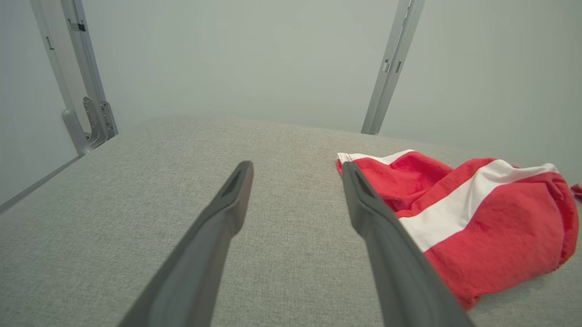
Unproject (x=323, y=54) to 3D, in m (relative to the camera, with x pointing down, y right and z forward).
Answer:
(-0.278, 0.088, 0.600)

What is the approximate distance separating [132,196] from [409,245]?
0.941 feet

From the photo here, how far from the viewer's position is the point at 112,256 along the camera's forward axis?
0.633ft

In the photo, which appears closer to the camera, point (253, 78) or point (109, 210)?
point (109, 210)

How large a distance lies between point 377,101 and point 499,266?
553 millimetres

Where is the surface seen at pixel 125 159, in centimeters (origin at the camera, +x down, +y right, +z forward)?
(0.4, -23.4, 30.7)

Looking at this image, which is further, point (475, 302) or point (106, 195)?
point (106, 195)

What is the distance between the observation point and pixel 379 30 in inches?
22.07

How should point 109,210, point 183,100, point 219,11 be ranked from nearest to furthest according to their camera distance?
point 109,210 < point 219,11 < point 183,100

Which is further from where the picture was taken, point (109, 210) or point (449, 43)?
point (449, 43)

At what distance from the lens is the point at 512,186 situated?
0.211 metres

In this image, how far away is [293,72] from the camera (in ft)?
2.070

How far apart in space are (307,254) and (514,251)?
0.182m

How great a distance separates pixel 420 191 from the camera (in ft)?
0.859

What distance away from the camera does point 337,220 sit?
0.843 feet

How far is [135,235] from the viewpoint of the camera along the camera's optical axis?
0.696 ft

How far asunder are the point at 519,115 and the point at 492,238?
2.361 ft

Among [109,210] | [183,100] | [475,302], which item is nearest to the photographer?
[475,302]

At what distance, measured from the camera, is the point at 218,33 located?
59.0 cm

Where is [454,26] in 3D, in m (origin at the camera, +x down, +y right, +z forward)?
(-0.330, 0.413, 0.545)

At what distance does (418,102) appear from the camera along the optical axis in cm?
65.5

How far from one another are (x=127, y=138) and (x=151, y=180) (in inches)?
5.32

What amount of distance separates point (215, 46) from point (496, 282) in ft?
2.318
